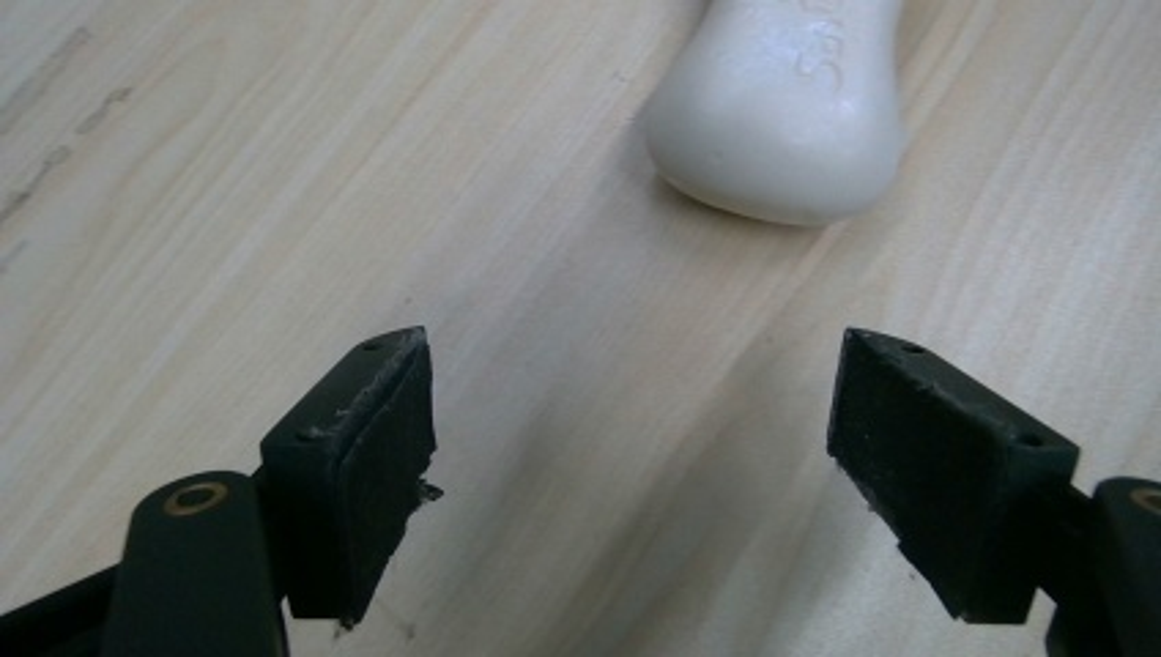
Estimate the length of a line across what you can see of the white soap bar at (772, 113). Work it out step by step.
Real span: about 5.0 cm
Edges: (642, 113), (899, 113)
Apparent span = 899 - 642 = 257 px
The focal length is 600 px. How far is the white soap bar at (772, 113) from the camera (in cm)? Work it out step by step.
Distance from the camera = focal length * real span / apparent span = 600 * 5.0 / 257 = 11.7 cm
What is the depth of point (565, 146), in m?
0.15
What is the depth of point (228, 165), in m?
0.16
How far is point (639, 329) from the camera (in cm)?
13.5
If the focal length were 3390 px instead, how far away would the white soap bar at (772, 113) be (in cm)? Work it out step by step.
Distance from the camera = focal length * real span / apparent span = 3390 * 5.0 / 257 = 66.0 cm
